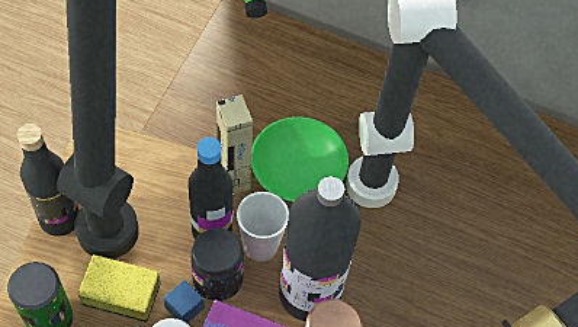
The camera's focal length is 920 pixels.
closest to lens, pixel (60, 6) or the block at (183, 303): The block at (183, 303).
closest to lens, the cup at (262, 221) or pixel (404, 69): Pixel (404, 69).
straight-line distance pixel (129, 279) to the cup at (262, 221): 21 cm.
